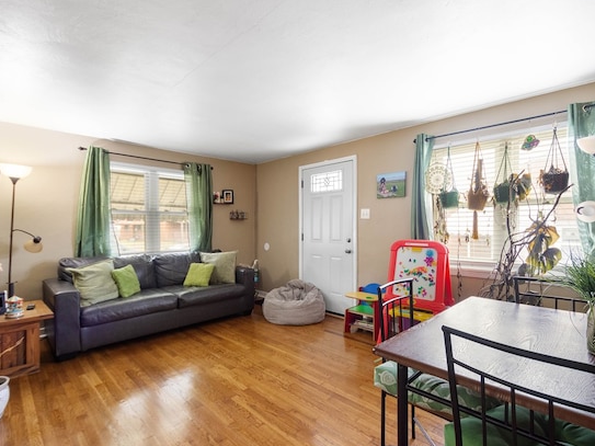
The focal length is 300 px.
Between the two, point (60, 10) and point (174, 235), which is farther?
point (174, 235)

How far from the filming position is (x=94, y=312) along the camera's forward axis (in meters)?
2.87

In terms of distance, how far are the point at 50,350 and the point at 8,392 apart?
1.21 m

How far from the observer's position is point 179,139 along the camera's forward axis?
12.6 feet

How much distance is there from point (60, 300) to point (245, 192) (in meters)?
3.07

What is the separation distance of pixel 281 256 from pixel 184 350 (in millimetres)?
2211

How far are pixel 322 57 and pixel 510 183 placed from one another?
6.44 ft

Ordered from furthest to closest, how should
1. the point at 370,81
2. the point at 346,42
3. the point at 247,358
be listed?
the point at 247,358, the point at 370,81, the point at 346,42

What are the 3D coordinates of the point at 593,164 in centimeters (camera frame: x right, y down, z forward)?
(221, -43, 227)

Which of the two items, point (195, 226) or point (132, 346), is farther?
point (195, 226)

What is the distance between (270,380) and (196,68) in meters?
2.39

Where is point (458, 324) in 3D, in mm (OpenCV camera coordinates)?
(754, 476, 1417)

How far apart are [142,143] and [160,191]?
0.68 metres

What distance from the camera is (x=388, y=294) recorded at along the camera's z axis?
3011mm

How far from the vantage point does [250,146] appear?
418 cm

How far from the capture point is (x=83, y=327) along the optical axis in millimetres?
2827

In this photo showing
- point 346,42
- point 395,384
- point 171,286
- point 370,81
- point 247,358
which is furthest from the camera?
point 171,286

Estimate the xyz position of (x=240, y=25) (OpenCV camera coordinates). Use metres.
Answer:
(-0.31, -1.08, 1.66)

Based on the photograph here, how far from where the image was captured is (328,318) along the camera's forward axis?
4.02 meters

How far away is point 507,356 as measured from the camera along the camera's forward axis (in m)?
1.06

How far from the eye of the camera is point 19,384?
2350 millimetres

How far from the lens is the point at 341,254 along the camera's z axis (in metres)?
4.09

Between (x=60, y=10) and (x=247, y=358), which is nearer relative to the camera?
(x=60, y=10)
